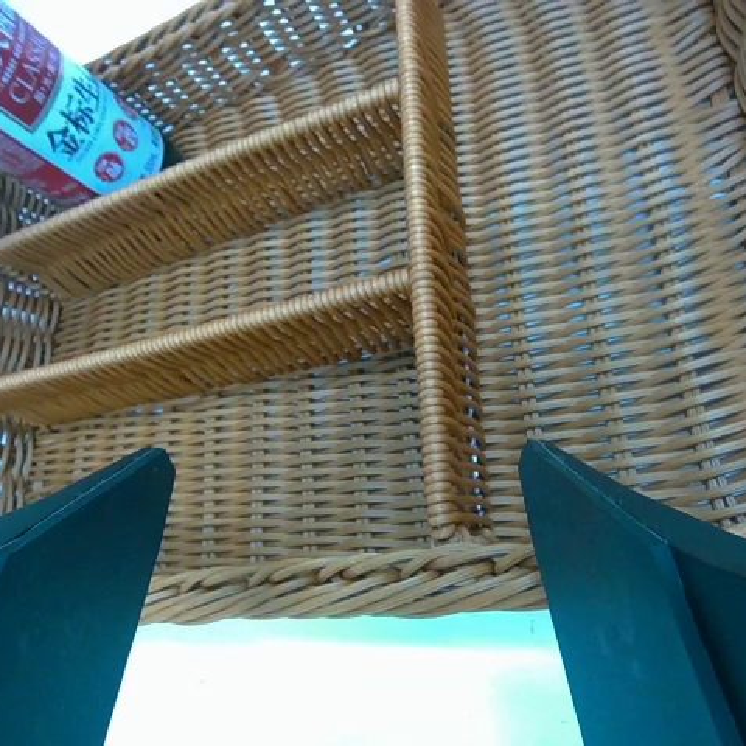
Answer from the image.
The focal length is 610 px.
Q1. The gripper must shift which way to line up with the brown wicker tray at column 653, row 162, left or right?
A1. Right

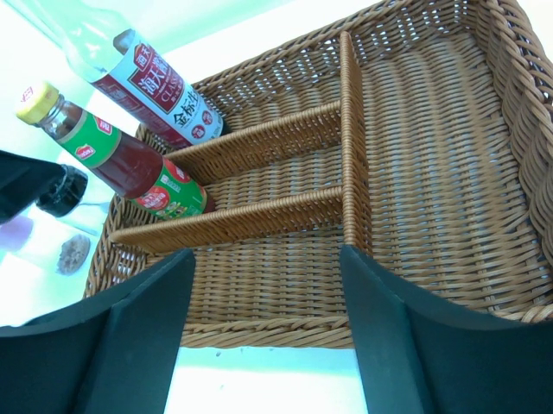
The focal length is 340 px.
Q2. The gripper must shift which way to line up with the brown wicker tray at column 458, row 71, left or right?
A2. Right

